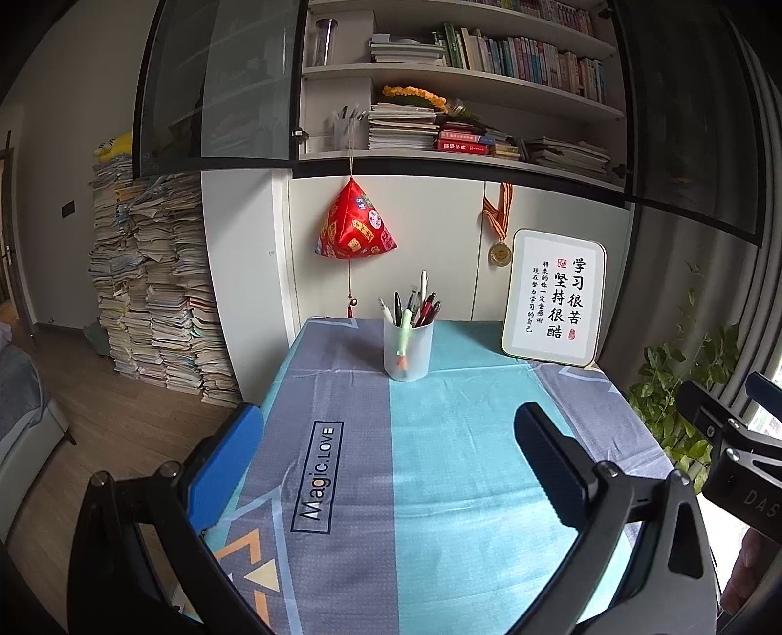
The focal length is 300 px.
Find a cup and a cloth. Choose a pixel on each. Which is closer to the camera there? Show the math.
Cup: pixel (405, 351), depth ≈ 43.6 cm
Cloth: pixel (392, 508), depth ≈ 26.1 cm
Depths: 26.1 < 43.6
Closer: cloth
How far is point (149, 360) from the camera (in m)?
1.051
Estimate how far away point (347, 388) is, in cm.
44.0
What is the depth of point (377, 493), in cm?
27.9
